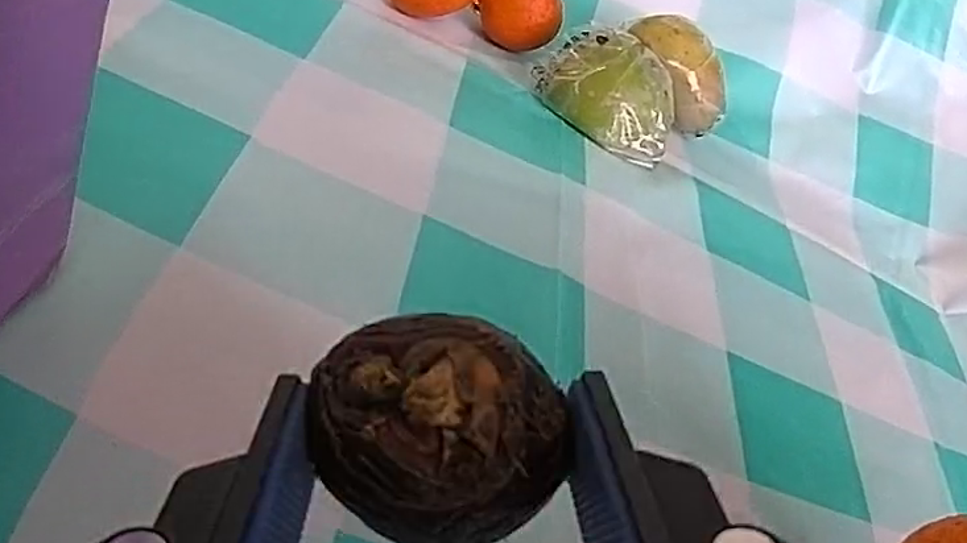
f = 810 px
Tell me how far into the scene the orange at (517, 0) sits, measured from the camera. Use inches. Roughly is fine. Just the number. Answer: 14
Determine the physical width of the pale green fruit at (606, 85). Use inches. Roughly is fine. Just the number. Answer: 2
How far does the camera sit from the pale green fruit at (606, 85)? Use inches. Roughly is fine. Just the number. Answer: 13
